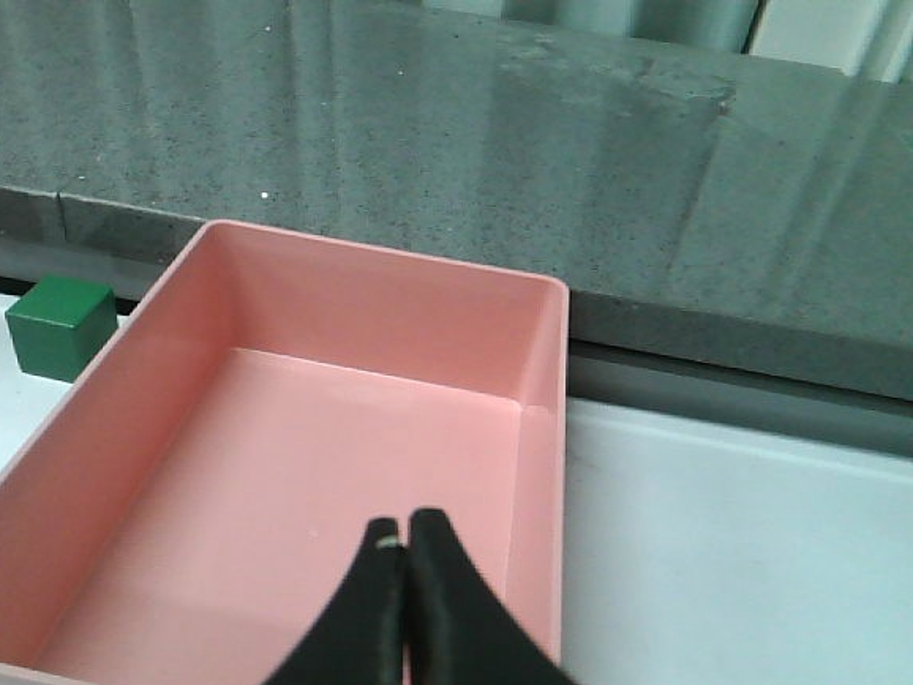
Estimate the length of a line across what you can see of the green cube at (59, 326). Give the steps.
Real span: about 6.7 cm
Edges: (49, 376), (69, 278)
Span in the image = sqrt((69 - 49)^2 + (376 - 278)^2) = 100 px
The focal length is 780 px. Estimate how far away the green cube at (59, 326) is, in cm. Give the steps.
Depth = focal length * real span / span in the image = 780 * 6.7 / 100 = 52.3 cm
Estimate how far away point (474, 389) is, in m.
0.552
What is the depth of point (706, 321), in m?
0.506
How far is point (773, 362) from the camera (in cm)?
51.7
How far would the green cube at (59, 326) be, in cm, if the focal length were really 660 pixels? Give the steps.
Depth = focal length * real span / span in the image = 660 * 6.7 / 100 = 44.2 cm
